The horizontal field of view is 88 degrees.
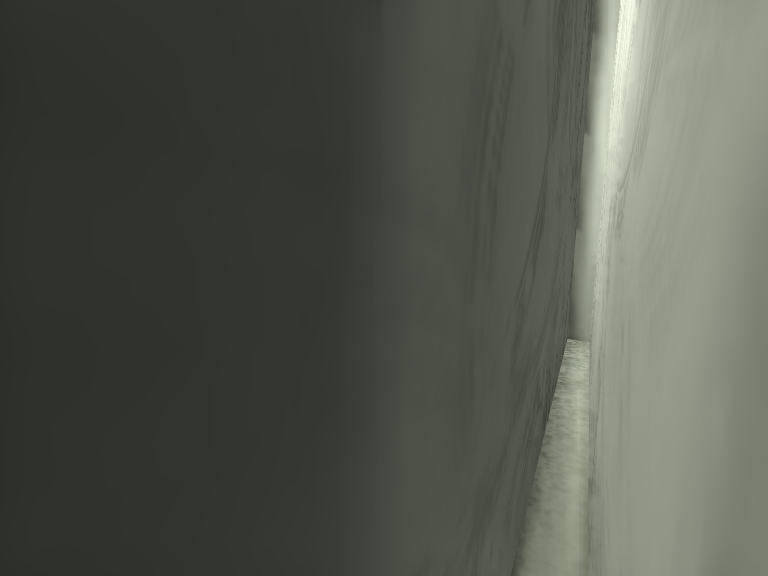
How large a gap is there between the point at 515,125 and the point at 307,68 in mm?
466

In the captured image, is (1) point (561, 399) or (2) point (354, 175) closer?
(2) point (354, 175)

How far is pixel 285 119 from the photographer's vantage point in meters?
0.148

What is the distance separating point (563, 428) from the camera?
1.665 metres

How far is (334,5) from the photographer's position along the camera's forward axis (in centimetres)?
16.9

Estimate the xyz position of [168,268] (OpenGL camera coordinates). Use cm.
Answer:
(-6.0, 0.5, -11.1)

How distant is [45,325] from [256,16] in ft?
0.369

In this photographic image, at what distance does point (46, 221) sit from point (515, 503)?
102.3cm

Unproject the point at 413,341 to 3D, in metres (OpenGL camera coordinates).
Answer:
(0.021, -0.037, -0.278)

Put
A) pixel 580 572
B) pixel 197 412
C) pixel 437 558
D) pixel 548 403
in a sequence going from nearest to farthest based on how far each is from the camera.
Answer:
pixel 197 412, pixel 437 558, pixel 580 572, pixel 548 403

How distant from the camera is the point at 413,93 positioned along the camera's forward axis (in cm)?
24.6

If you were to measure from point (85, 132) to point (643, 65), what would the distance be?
2.709ft

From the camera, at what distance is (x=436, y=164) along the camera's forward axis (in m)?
0.290

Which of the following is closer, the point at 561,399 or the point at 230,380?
the point at 230,380

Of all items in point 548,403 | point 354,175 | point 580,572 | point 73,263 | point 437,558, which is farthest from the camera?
point 548,403

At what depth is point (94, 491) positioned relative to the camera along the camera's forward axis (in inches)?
3.88

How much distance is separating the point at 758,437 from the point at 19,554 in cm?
21.0

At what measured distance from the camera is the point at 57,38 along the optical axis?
8.5 cm

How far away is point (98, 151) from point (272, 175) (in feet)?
0.190

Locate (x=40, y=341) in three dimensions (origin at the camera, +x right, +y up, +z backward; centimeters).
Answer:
(-7.4, -1.2, -8.6)

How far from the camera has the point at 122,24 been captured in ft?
0.314

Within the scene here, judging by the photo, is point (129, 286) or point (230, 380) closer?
point (129, 286)

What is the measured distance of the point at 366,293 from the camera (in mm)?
213
